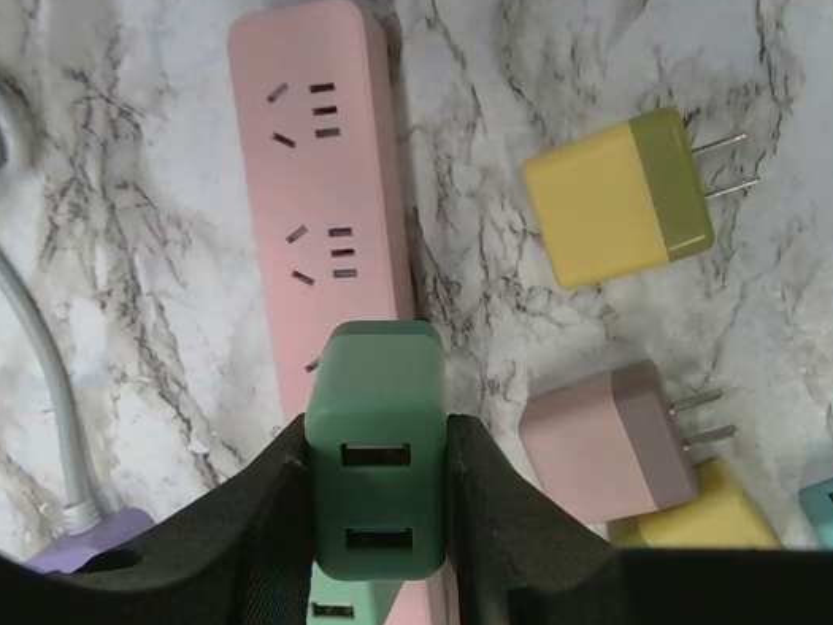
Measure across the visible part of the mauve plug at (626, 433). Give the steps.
Actual size ≈ 4.4 cm
Edge pixels: (610, 374), (649, 511)
Size in pixels = √((649 − 610)² + (511 − 374)²) = 142 px
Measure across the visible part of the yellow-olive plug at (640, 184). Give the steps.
Actual size ≈ 4.1 cm
Edge pixels: (621, 120), (664, 263)
Size in pixels = √((664 − 621)² + (263 − 120)²) = 149 px
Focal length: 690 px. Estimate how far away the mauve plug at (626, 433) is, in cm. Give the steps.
Depth = focal length × actual size / size in pixels = 690 × 4.4 / 142 = 21.4 cm
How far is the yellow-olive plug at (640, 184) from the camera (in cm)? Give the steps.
Depth = focal length × actual size / size in pixels = 690 × 4.1 / 149 = 19.0 cm
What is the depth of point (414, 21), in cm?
21.5
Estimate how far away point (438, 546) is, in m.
0.129
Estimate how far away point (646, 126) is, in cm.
18.2
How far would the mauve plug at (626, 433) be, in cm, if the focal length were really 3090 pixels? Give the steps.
Depth = focal length × actual size / size in pixels = 3090 × 4.4 / 142 = 95.7 cm
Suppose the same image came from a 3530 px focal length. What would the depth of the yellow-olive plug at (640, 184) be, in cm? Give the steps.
Depth = focal length × actual size / size in pixels = 3530 × 4.1 / 149 = 97.1 cm
